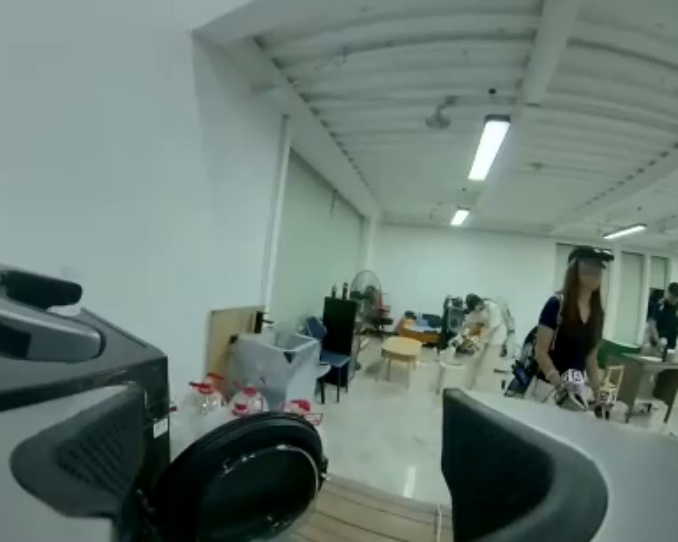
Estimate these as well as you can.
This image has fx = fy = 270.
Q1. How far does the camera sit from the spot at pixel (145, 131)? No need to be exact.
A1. 1.0m

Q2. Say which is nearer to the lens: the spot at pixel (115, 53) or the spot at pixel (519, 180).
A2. the spot at pixel (115, 53)

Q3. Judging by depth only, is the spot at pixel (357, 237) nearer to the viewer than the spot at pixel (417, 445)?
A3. no

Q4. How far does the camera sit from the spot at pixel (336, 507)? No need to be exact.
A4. 1.1m

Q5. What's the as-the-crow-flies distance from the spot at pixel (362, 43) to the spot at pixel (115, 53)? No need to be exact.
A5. 1.5m

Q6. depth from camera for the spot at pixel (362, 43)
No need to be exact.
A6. 1.5m

